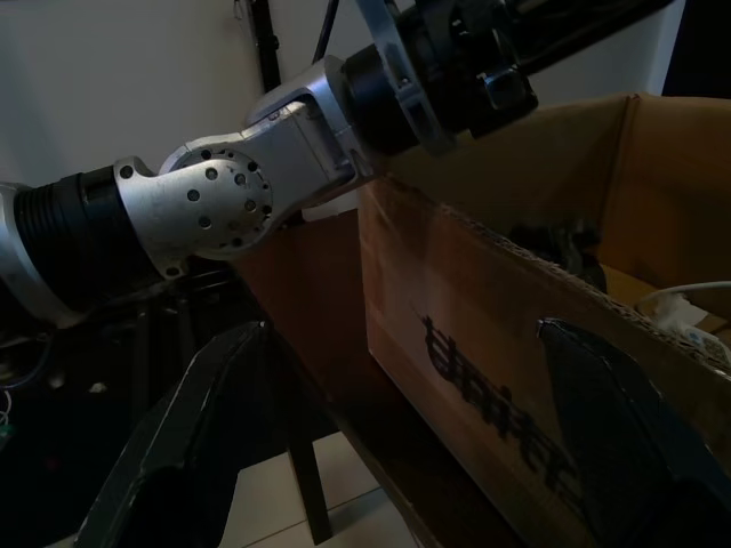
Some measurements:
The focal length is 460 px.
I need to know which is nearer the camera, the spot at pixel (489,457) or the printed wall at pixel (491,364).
the printed wall at pixel (491,364)
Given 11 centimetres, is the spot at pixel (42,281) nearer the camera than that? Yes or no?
no
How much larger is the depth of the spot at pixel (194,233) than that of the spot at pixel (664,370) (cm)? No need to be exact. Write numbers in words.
seven centimetres
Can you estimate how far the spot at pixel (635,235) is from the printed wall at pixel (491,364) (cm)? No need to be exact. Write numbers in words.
thirty-three centimetres
